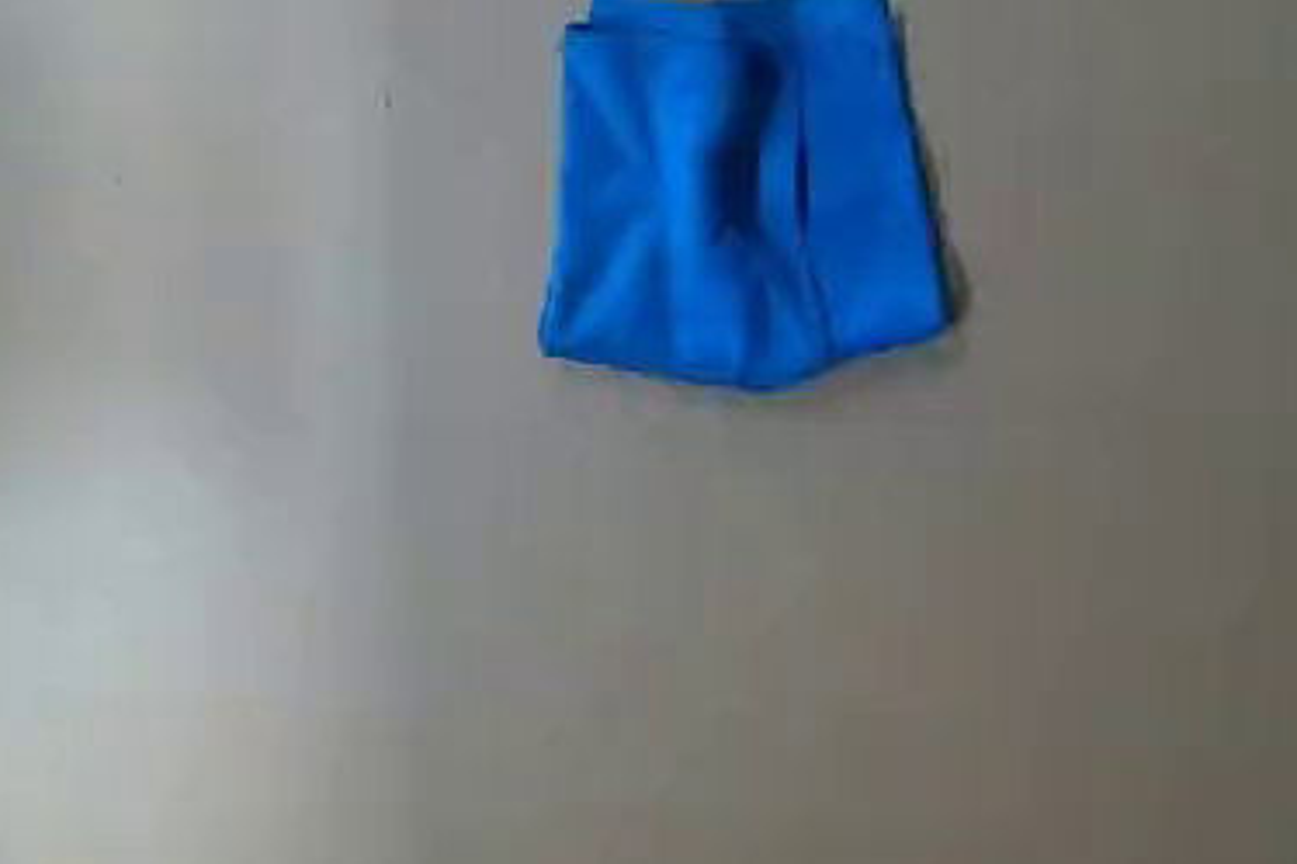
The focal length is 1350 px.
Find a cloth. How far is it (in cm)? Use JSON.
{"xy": [747, 227], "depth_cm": 53.2}
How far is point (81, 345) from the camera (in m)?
0.557
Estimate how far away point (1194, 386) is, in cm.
56.3
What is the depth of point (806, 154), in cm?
53.3
